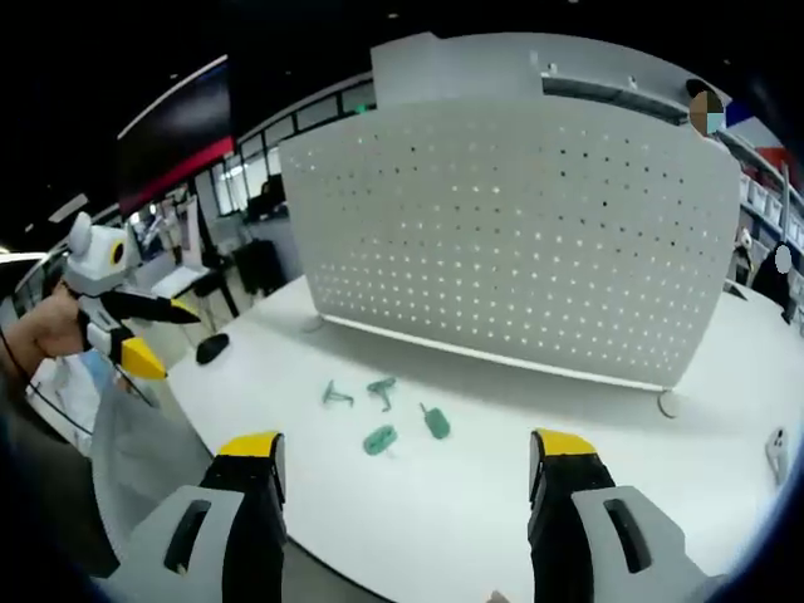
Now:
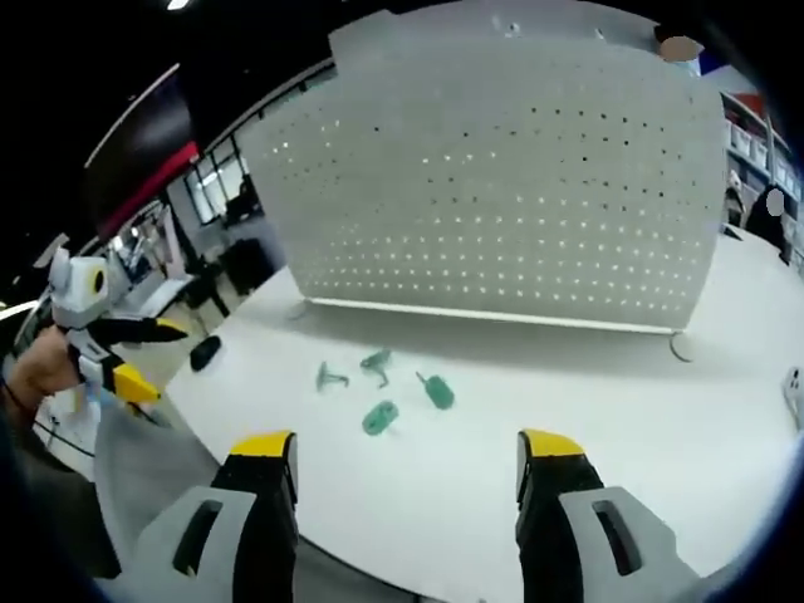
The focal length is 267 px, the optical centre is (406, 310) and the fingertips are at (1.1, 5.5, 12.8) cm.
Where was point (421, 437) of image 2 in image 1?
[418, 463]
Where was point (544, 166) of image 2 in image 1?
[565, 208]
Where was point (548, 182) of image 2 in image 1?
[566, 222]
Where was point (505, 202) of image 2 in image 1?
[523, 239]
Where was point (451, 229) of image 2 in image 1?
[467, 262]
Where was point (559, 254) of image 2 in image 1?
[569, 292]
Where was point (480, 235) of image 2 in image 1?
[495, 265]
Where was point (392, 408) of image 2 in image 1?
[392, 432]
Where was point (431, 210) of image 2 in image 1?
[450, 242]
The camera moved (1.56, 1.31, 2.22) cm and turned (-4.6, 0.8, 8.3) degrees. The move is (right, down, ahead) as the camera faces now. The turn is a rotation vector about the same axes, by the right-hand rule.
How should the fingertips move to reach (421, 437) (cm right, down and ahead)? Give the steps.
Match in image 1: (418, 463)
Lens distortion: too large to triangulate
Estimated depth: about 25.9 cm
Right of the camera: about 1.5 cm
Down from the camera: about 13.4 cm
From the fingertips = (right, down, depth) - fingertips = (1.5, 13.4, 25.9) - (1.1, 5.5, 12.8) = (0.4, 7.9, 13.1) cm
Is that point where the fingertips would close? no
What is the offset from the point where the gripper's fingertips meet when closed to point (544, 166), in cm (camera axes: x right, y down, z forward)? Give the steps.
Match in image 1: (565, 208)
Lens distortion: too large to triangulate
Estimated depth: about 22.2 cm
Right of the camera: about 14.4 cm
Down from the camera: about -15.1 cm
From the fingertips = (right, down, depth) - fingertips = (14.4, -15.1, 22.2) - (1.1, 5.5, 12.8) = (13.3, -20.6, 9.4) cm
Is that point where the fingertips would close? no
